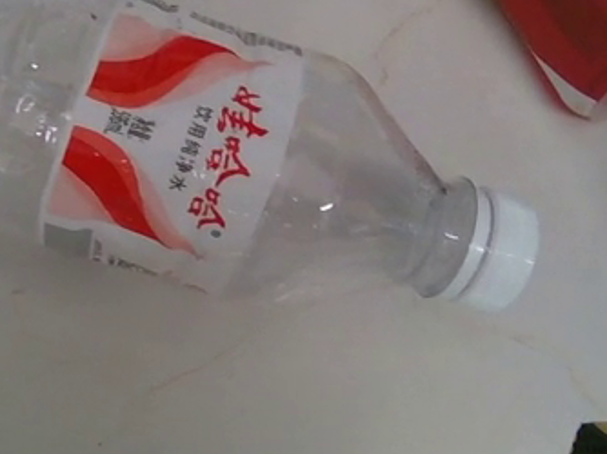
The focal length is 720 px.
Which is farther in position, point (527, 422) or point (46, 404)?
point (527, 422)

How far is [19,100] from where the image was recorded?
145mm

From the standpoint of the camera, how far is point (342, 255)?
0.167 m

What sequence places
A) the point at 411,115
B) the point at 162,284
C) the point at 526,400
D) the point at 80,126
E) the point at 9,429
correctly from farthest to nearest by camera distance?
the point at 411,115 > the point at 526,400 > the point at 162,284 > the point at 9,429 > the point at 80,126

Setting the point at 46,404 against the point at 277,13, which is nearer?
the point at 46,404

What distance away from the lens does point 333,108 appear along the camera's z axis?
0.166 m

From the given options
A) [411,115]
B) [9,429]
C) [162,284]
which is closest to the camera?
[9,429]

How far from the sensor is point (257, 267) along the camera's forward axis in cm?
16.4

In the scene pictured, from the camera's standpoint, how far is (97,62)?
0.149 metres

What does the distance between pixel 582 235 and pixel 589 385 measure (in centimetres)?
5.0

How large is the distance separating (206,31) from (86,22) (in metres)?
0.028

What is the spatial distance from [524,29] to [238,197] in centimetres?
15.3

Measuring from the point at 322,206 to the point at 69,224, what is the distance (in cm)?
5.7

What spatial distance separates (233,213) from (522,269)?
77mm

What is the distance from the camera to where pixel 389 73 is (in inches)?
10.03

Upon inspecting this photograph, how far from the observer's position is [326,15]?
25.7 centimetres

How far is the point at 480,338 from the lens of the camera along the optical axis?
0.226 metres

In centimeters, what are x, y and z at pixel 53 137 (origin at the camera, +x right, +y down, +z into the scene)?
(-5.3, -1.9, 14.6)

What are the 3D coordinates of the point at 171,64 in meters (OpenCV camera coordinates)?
(-0.029, -0.036, 0.154)

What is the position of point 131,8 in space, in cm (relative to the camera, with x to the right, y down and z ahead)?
(-3.9, -5.0, 15.8)

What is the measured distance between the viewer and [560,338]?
234 mm

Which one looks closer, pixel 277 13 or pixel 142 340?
pixel 142 340

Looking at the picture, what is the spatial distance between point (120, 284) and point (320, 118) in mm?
76
